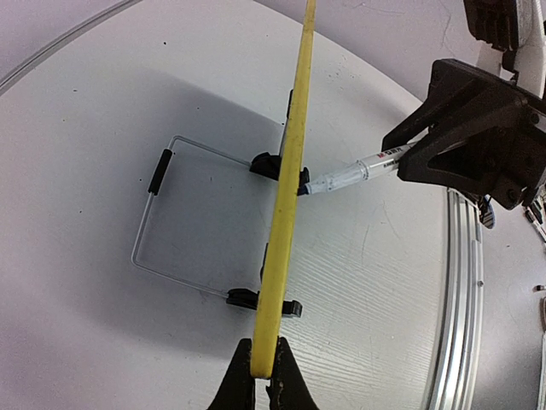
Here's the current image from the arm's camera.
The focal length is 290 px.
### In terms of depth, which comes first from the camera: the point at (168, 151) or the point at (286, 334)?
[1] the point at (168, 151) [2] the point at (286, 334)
[2] the point at (286, 334)

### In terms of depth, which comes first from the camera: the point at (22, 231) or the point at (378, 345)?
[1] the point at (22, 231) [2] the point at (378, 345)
[1] the point at (22, 231)

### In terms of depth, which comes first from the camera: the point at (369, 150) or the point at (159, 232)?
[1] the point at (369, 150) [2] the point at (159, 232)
[2] the point at (159, 232)

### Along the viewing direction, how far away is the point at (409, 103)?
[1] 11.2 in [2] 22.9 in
[2] 22.9 in

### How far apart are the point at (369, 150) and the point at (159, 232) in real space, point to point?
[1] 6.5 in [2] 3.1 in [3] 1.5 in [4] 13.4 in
[4] 13.4 in

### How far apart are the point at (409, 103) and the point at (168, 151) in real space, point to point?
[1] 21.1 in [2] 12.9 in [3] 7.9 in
[1] 21.1 in

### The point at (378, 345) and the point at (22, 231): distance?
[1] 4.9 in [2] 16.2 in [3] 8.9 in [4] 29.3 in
[2] 16.2 in

